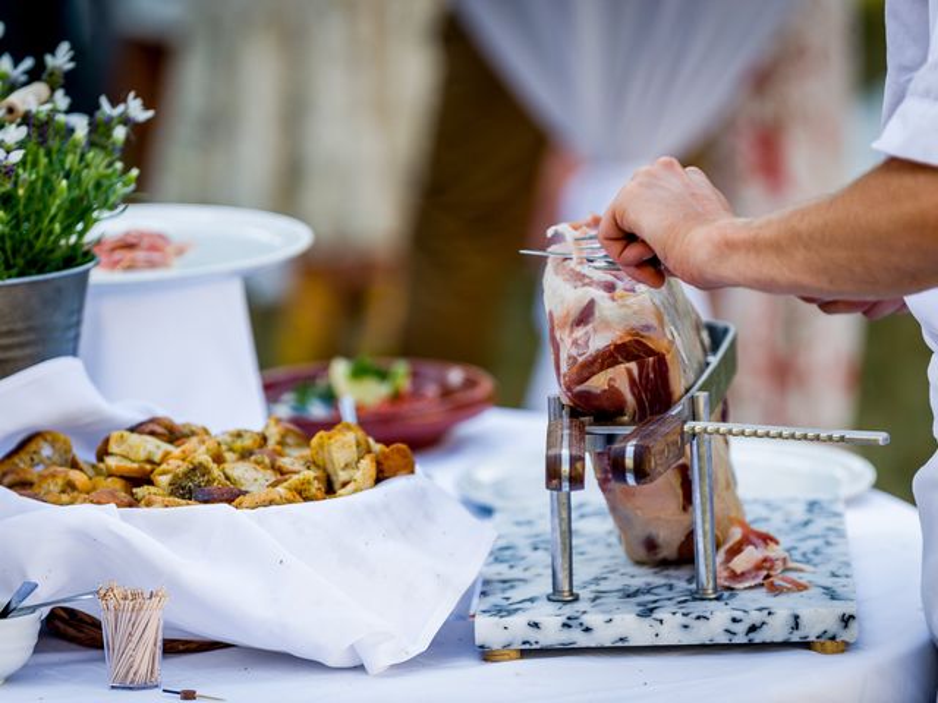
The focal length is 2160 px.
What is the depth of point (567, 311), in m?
1.637
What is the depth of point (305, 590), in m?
1.565
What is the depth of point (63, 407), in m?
1.737
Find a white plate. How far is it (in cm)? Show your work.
Location: (746, 463)
Opposite edges: (456, 481), (872, 469)
Apparent size = sqrt((872 - 456)^2 + (481 - 469)^2) = 416 px
Real size: about 40.0 cm
Depth = focal length * real size / apparent size = 2160 * 40.0 / 416 = 207.7 cm
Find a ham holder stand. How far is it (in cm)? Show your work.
Location: (660, 588)
Opposite edges: (484, 570), (842, 517)
Apparent size = sqrt((842 - 484)^2 + (570 - 517)^2) = 362 px
Real size: about 27.0 cm
Depth = focal length * real size / apparent size = 2160 * 27.0 / 362 = 161.1 cm
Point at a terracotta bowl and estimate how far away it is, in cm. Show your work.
Location: (408, 415)
Opposite edges: (267, 400), (493, 400)
Apparent size = 493 - 267 = 226 px
Real size: about 23.3 cm
Depth = focal length * real size / apparent size = 2160 * 23.3 / 226 = 222.7 cm
